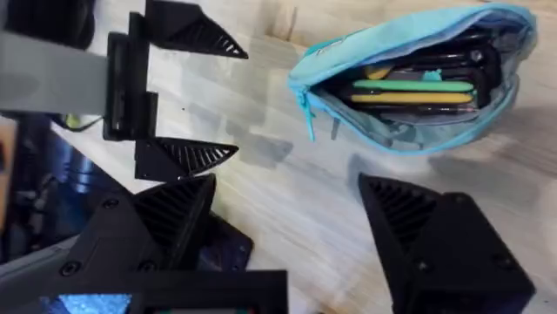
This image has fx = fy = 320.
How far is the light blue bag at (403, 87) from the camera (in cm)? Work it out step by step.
Physical span ≈ 21.3 cm
Edge pixels: (304, 112), (525, 57)
Span in the image = √((525 − 304)² + (112 − 57)²) = 228 px
Depth = focal length × physical span ÷ span in the image = 320 × 21.3 ÷ 228 = 29.9 cm
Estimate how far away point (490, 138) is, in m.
0.317
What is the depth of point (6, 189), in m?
1.158
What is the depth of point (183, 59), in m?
0.539
